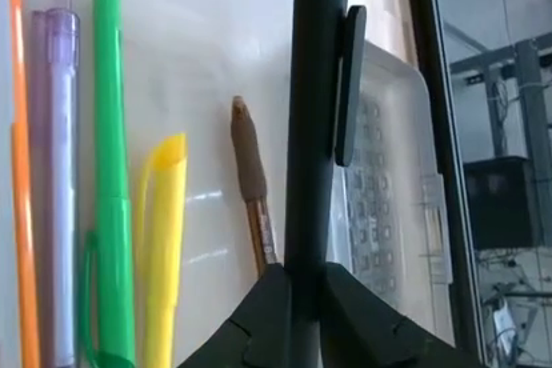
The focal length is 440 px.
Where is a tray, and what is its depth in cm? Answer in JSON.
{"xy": [207, 135], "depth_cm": 18.9}
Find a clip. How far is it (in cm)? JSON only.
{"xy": [350, 84], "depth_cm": 8.6}
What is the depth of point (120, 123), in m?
0.149
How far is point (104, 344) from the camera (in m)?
0.137
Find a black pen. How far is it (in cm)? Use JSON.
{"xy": [311, 123], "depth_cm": 8.8}
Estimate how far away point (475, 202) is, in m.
2.411
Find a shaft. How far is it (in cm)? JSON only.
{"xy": [304, 264], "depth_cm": 9.6}
